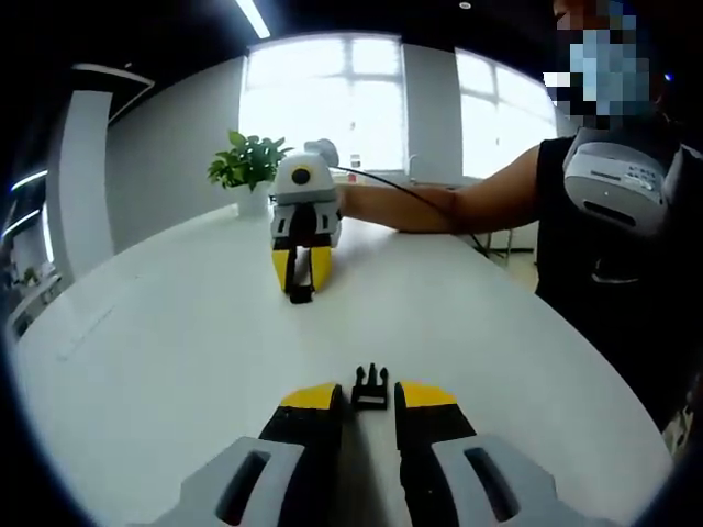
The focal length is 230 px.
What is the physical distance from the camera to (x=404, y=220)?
0.404 m

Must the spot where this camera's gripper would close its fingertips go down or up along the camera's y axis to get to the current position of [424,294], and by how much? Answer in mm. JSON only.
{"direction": "up", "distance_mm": 33}

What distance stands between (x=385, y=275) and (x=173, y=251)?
21.09 inches

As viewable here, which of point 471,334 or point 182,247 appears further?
point 182,247

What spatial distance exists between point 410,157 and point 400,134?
0.294m

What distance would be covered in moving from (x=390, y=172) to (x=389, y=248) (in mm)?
2105

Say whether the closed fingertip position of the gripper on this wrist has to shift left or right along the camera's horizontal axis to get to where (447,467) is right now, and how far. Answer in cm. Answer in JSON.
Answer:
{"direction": "right", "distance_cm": 2.5}

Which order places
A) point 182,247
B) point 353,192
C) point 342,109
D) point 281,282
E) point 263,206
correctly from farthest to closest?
point 342,109
point 263,206
point 182,247
point 353,192
point 281,282

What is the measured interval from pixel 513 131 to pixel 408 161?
5.206ft

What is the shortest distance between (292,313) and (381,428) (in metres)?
0.137

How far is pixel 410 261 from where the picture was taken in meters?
0.319

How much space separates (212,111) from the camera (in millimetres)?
1617

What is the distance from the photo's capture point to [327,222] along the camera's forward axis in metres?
0.276

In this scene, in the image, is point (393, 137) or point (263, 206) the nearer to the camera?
point (263, 206)

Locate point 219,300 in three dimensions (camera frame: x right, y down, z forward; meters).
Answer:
(-0.165, 0.026, 0.231)

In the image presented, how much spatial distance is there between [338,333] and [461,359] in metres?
0.097

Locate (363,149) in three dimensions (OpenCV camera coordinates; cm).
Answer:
(0.2, -131.3, 214.3)

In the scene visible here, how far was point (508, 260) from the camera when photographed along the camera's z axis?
2298mm

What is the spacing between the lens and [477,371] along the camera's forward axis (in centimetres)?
13.6

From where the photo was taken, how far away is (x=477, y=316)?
0.194m

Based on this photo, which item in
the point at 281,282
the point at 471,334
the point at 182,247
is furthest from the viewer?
the point at 182,247

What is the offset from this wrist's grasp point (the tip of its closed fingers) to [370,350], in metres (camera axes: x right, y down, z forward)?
(0.008, 0.002, 0.039)

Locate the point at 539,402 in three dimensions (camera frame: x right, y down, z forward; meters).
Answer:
(0.113, 0.080, 0.101)

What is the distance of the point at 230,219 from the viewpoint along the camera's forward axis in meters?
0.803

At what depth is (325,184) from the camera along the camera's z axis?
0.889ft

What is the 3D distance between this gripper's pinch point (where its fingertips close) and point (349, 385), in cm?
2.0

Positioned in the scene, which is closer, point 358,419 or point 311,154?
point 358,419
